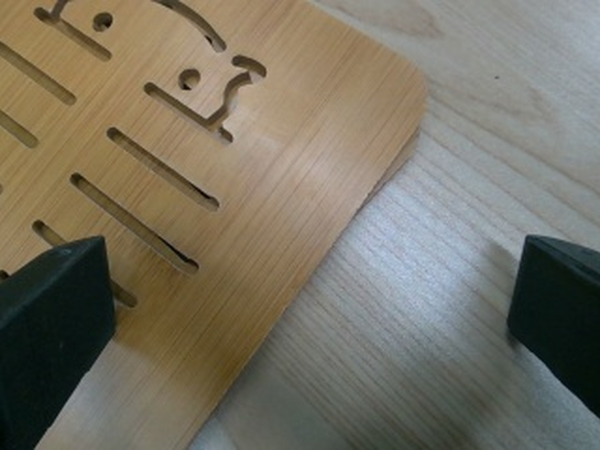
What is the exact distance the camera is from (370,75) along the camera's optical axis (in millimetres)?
102

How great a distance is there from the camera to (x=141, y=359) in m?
0.092

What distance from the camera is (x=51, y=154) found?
101 millimetres

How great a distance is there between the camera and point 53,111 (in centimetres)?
10.3

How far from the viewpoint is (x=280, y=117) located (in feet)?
0.332

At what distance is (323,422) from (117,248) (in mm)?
64

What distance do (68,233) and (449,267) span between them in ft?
0.307

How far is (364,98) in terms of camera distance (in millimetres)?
101

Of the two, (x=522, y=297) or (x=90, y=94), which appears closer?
(x=522, y=297)

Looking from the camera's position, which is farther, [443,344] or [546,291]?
[443,344]

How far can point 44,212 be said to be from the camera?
9.8cm

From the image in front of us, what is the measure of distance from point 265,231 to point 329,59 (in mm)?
47

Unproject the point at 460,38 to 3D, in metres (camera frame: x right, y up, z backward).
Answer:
(0.043, 0.050, -0.112)

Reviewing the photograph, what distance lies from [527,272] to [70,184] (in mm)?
105

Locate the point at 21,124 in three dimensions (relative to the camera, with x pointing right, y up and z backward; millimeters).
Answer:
(-74, 27, -103)

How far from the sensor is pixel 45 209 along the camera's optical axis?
9.8 cm
